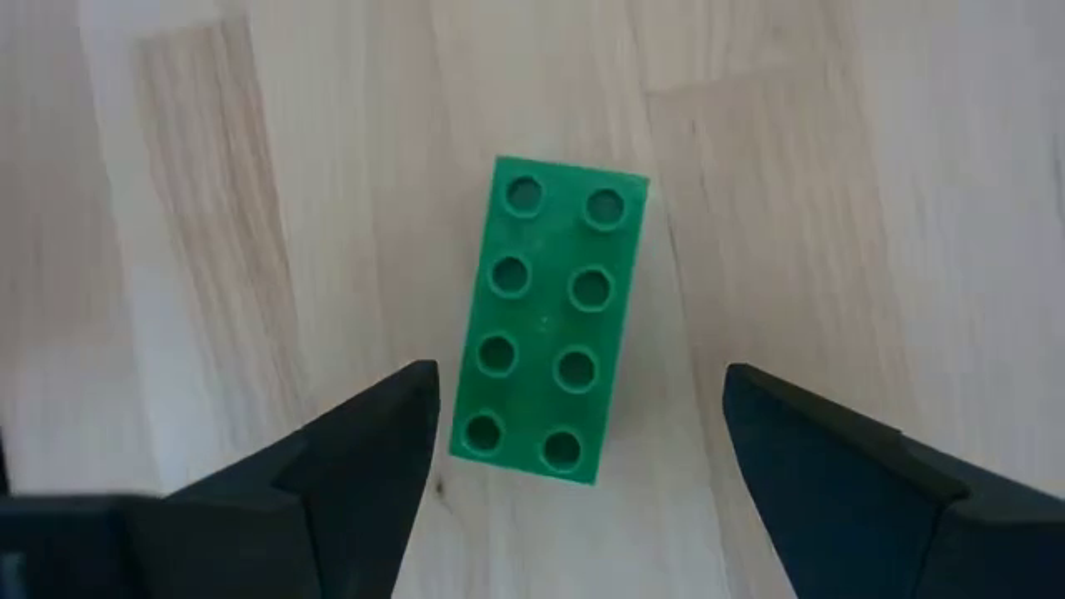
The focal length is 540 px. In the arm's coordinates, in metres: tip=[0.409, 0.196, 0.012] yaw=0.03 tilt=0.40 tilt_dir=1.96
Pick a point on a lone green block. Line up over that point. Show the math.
Lone green block: at (546, 320)
Spot straight below the gripper: (582, 387)
Offset right in the image: about -0.008 m
Offset up in the image: about 0.014 m
Image right, in the arm's axes = (cos(yaw), sin(yaw)) = (cos(0.03), sin(0.03)) = (1.000, 0.030)
Image up, in the arm's axes = (-sin(yaw), cos(yaw)) = (-0.030, 1.000)
Move = offset right * image right + offset up * image up = -0.008 * (1.000, 0.030) + 0.014 * (-0.030, 1.000) = (-0.008, 0.014) m
New position = tip + move = (0.409, 0.196) + (-0.008, 0.014) = (0.401, 0.210) m
Length of the move = sqrt((-0.008)^2 + 0.014^2) = 0.016 m
Already lined up (within 0.02 m)? 0.016 < 0.02, so yes
